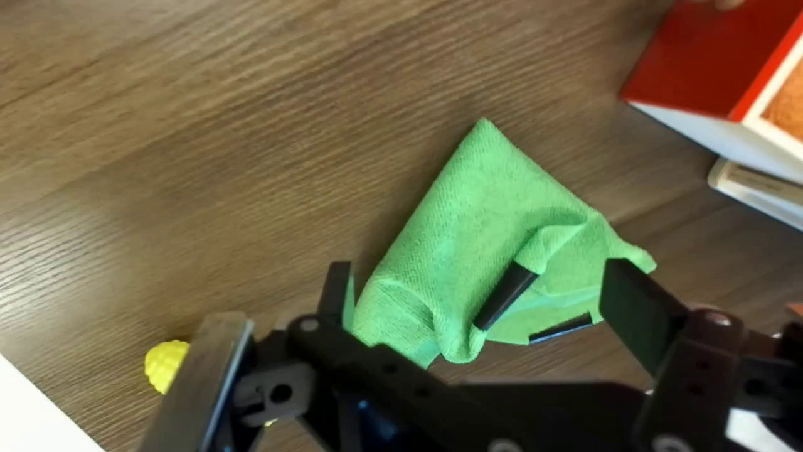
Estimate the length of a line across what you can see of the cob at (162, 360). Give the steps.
Physical size ≈ 2.9 cm
Opposite edges: (150, 384), (173, 340)
Apparent size = √((173 - 150)² + (384 - 340)²) = 50 px
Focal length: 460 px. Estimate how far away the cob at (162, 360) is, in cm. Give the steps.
Distance = focal length · physical size / apparent size = 460 · 2.9 / 50 = 26.7 cm
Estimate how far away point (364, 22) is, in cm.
23.9
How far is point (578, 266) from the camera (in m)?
0.31
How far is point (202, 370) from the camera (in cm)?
9.6
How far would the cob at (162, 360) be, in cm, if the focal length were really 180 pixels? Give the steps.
Distance = focal length · physical size / apparent size = 180 · 2.9 / 50 = 10.4 cm
